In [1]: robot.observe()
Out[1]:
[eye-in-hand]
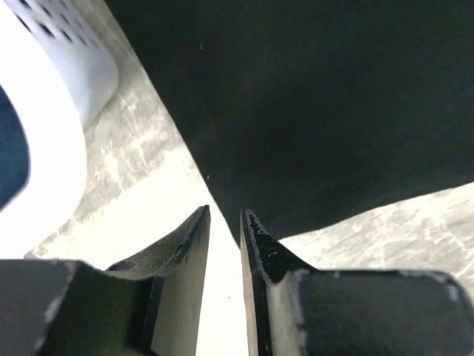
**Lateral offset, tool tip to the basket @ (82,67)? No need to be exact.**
6 cm to the left

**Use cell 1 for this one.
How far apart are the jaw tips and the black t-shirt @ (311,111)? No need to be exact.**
around 7 cm

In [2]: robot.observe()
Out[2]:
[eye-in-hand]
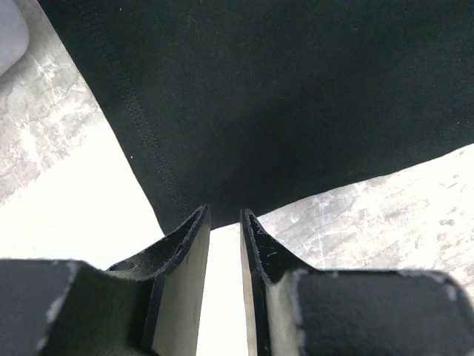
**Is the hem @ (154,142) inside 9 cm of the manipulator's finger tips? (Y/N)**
Y

